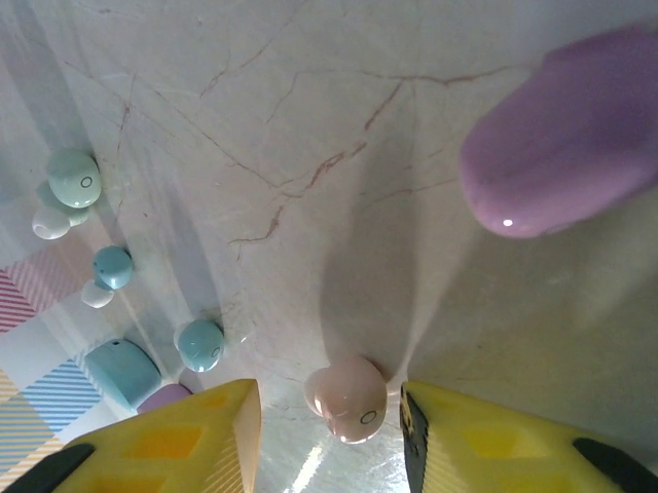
The pink earbud at (346, 399): how wide?
A. 3.5cm B. 7.6cm C. 1.7cm
C
Depth of the pink earbud at (346, 399) from the viewer?
A. 8.6cm B. 14.1cm
A
